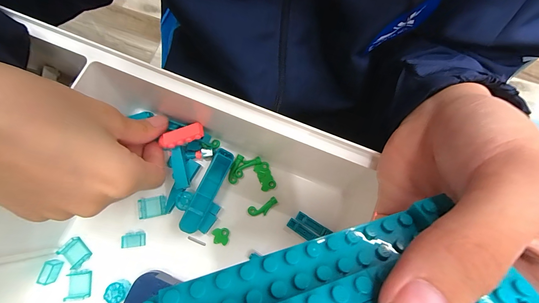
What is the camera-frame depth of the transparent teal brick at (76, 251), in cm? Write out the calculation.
Opposite edges: (70, 269), (90, 250)
Physical span parallel to the image plane ≈ 2.2 cm
Span in pixels = √((90 - 70)² + (269 - 250)²) = 28 px
Focal length ≈ 250 px
Distance = focal length × physical span / span in pixels = 250 × 2.2 / 28 = 19.6 cm
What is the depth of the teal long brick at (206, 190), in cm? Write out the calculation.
Opposite edges: (230, 152), (190, 233)
Physical span parallel to the image plane ≈ 7.5 cm
Span in pixels = √((230 - 190)² + (233 - 152)²) = 90 px
Distance = focal length × physical span / span in pixels = 250 × 7.5 / 90 = 20.8 cm
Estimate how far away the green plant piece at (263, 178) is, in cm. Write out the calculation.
Opposite edges: (259, 163), (270, 190)
Physical span parallel to the image plane ≈ 2.5 cm
Span in pixels = √((270 - 259)² + (190 - 163)²) = 29 px
Distance = focal length × physical span / span in pixels = 250 × 2.5 / 29 = 21.6 cm
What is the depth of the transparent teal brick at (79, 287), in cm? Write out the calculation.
Opposite edges: (77, 270), (77, 300)
Physical span parallel to the image plane ≈ 2.3 cm
Span in pixels = 300 - 270 = 30 px
Distance = focal length × physical span / span in pixels = 250 × 2.3 / 30 = 19.2 cm
